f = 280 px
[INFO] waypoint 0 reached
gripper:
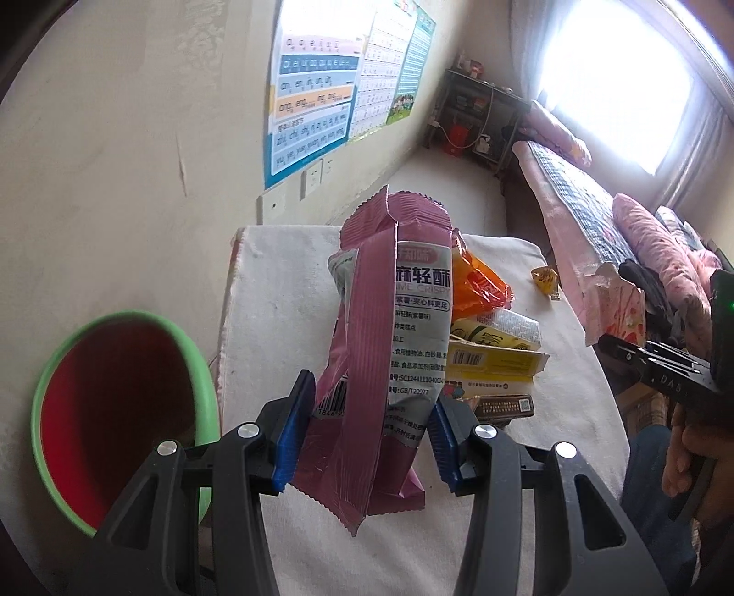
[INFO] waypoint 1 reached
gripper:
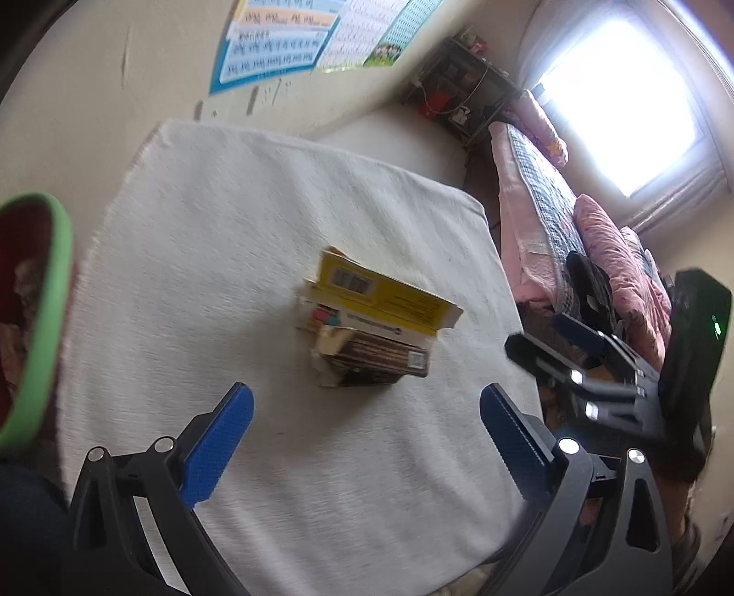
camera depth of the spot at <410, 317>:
24 centimetres
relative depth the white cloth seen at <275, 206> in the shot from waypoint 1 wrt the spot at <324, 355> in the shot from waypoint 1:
7 centimetres
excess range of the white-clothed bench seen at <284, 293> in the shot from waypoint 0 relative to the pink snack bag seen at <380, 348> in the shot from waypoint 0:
21 centimetres
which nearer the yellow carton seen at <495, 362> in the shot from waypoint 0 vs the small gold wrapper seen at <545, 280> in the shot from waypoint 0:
the yellow carton
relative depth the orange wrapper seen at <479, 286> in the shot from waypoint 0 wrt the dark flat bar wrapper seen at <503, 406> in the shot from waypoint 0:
6 centimetres
